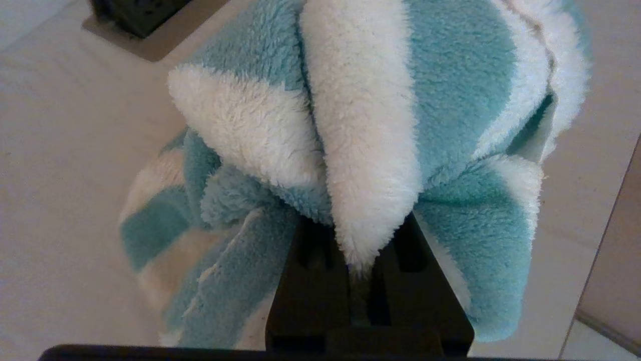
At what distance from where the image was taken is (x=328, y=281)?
0.266 ft

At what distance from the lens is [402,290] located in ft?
0.253

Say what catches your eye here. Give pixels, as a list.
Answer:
- cloth (360, 126)

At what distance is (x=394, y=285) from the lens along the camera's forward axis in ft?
0.260
